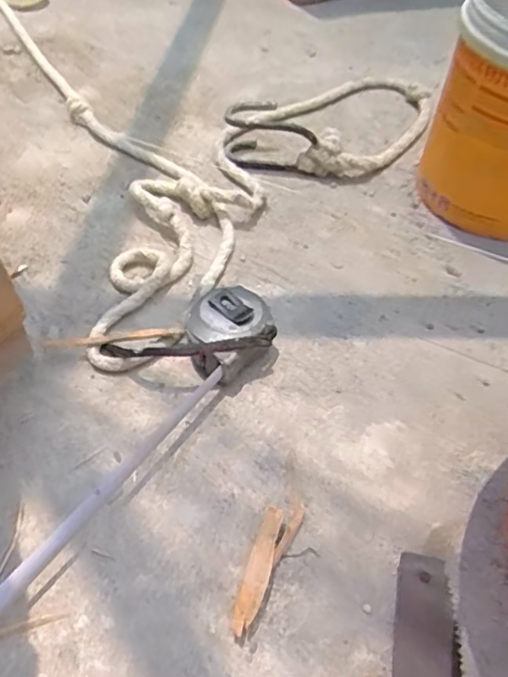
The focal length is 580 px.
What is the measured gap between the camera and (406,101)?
69.4 cm

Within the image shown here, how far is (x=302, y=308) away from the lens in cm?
48.1

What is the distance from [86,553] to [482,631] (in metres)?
0.23

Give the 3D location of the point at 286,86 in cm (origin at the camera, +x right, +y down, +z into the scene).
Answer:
(3.7, -29.3, 71.7)

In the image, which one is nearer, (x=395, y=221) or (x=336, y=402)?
(x=336, y=402)

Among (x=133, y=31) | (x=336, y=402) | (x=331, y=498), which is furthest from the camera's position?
(x=133, y=31)

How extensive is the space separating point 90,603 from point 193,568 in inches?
2.45

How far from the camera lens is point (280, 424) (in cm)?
40.9

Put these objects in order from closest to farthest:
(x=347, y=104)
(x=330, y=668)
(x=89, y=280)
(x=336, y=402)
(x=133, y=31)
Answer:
(x=330, y=668)
(x=336, y=402)
(x=89, y=280)
(x=347, y=104)
(x=133, y=31)

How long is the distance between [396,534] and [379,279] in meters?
0.23

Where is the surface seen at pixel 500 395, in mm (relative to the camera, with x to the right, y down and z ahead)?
(178, 42, 432)

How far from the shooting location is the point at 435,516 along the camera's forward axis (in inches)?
14.42

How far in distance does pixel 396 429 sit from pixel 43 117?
522 mm

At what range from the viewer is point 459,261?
20.69 inches

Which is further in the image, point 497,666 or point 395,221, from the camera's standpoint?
point 395,221

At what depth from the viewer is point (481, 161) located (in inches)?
20.17

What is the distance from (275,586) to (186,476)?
91mm

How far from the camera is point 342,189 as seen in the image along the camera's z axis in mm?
587

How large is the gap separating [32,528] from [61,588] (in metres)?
0.04

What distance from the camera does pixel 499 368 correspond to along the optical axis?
1.471 feet

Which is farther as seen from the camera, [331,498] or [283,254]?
[283,254]

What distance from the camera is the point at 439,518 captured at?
1.201ft

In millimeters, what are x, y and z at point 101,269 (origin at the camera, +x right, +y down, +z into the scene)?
(-131, -58, 503)
